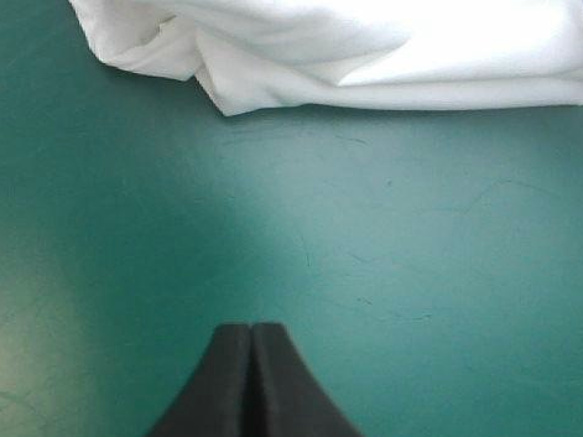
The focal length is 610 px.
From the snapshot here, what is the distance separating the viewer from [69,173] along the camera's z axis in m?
0.281

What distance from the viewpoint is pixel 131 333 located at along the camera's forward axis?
0.941ft

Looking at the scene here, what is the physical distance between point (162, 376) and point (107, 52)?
0.155 meters

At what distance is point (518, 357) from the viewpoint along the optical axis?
1.014ft

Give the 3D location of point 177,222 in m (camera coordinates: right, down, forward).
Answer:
(-0.054, 0.002, 0.287)

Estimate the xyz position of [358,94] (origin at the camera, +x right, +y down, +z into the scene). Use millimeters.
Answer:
(30, -57, 281)

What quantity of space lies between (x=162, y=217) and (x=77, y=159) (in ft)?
0.158

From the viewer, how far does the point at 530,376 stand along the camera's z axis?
31.0 cm

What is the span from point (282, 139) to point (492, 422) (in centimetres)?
17.1

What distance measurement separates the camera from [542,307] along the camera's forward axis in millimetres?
310

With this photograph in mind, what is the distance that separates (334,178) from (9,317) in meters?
0.166

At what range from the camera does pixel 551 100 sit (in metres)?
0.299

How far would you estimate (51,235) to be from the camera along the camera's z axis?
0.281 metres

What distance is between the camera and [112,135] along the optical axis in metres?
0.282

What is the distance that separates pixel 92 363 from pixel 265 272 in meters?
0.092

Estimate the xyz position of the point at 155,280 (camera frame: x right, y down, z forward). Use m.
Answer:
(-0.065, 0.029, 0.287)

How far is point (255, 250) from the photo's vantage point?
0.959 ft

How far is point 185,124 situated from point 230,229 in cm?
5.5
